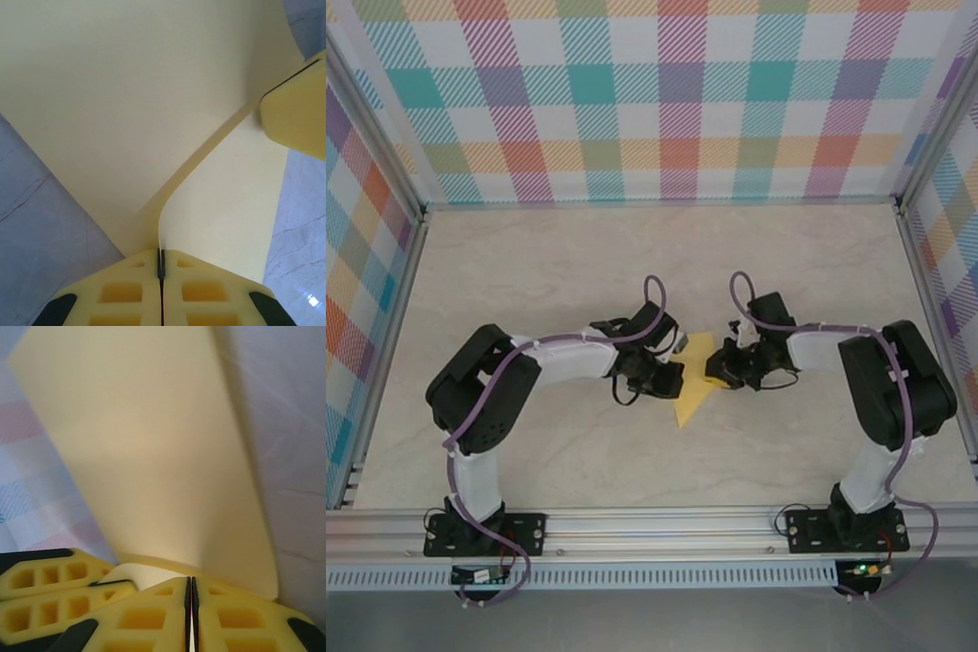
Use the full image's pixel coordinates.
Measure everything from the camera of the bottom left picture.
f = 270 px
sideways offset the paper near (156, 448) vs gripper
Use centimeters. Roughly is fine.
1 cm left
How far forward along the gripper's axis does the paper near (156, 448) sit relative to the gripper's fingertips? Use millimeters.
13 mm
